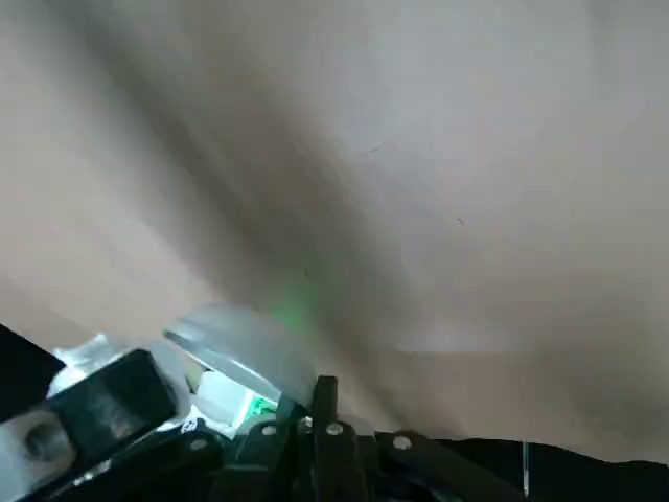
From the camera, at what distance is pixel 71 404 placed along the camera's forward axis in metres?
0.196

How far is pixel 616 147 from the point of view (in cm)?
28.1

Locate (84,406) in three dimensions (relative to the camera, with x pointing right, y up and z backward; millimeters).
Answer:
(-123, -75, -196)

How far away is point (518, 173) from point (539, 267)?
113 mm

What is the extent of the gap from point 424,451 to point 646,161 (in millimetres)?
291

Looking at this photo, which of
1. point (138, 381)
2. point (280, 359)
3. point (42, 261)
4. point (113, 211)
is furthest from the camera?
point (42, 261)

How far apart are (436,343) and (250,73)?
0.390 meters

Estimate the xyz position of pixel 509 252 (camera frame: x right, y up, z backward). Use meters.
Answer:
(0.163, 0.000, -0.378)

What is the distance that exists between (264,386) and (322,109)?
0.233 meters

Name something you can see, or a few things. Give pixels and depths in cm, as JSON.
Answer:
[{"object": "crucible", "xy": [247, 344], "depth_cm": 14.0}]

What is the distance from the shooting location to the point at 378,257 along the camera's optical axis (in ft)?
1.430

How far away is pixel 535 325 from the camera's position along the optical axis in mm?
446

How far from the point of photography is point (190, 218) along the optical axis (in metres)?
0.475

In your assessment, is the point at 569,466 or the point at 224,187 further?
the point at 569,466

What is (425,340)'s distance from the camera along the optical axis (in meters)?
0.530

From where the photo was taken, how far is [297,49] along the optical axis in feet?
0.958

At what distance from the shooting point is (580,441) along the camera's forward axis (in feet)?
2.050
